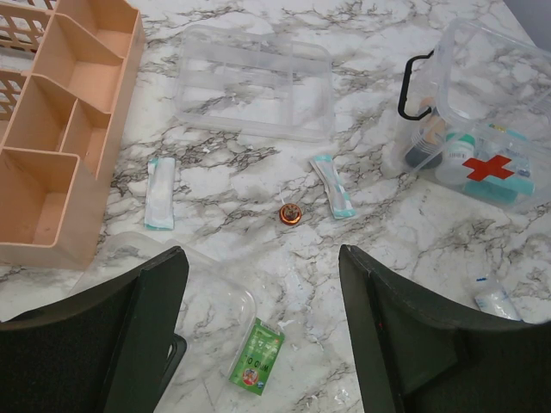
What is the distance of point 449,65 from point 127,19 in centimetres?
40.1

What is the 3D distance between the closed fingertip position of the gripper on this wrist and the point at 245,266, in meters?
0.23

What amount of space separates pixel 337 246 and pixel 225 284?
137 millimetres

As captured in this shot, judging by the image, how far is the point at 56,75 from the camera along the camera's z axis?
0.35 m

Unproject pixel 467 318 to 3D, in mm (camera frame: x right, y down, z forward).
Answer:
(39, 22, 69)

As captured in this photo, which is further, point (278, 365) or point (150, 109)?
point (150, 109)

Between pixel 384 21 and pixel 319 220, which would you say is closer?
pixel 319 220

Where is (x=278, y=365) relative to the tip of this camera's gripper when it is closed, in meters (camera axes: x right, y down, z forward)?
(0.007, 0.138, 0.191)

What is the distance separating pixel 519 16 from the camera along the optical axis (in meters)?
0.66

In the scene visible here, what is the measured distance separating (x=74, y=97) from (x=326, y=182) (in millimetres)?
291

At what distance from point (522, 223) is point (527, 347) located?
519mm

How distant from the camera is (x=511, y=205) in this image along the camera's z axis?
0.46 metres

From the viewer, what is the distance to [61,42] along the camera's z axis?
355mm

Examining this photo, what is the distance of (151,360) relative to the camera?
10.7 centimetres

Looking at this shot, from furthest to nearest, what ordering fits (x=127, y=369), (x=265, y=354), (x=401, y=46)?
1. (x=401, y=46)
2. (x=265, y=354)
3. (x=127, y=369)

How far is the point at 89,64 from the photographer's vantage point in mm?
395

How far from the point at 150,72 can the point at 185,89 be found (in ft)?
0.17

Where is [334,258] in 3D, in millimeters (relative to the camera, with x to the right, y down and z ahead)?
(65, 55, 393)

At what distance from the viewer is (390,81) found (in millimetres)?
515

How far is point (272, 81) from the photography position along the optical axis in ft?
1.55

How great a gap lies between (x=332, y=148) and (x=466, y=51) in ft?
1.12

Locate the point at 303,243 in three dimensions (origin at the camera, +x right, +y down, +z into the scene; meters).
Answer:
(0.029, 0.037, 0.393)

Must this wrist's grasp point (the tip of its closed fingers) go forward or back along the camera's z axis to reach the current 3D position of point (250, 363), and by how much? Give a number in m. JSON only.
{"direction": "forward", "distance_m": 0.167}

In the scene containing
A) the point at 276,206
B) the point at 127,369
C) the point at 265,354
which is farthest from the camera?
the point at 276,206

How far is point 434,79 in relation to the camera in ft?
1.21

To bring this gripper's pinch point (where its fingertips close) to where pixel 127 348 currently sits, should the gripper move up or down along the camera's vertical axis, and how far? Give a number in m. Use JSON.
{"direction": "down", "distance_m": 0.019}
